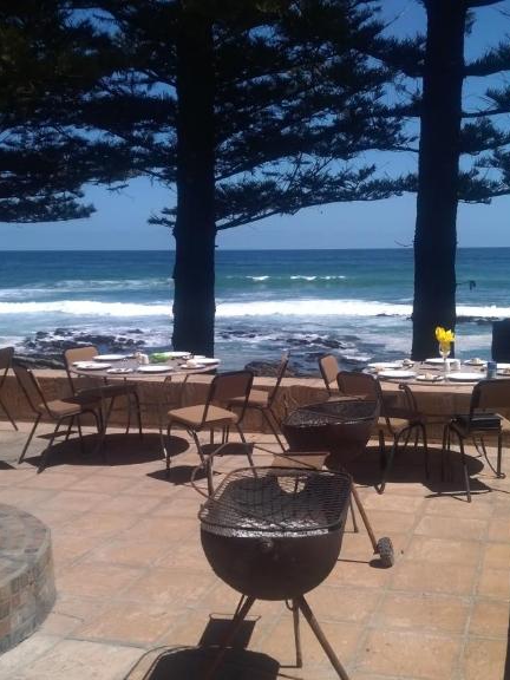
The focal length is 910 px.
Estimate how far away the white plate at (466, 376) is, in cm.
472.7
